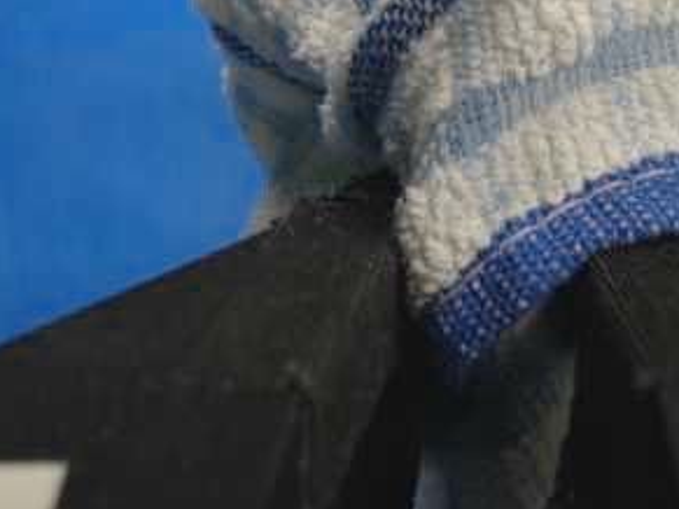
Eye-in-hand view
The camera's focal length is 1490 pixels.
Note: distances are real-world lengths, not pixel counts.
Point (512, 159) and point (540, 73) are 0.3 in apart.
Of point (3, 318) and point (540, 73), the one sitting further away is point (3, 318).
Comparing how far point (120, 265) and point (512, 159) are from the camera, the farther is point (120, 265).
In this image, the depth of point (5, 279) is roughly 19.6 in.
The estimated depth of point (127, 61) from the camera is 20.9 in.
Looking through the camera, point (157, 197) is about 19.6 in away.
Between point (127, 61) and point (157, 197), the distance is 2.4 in.
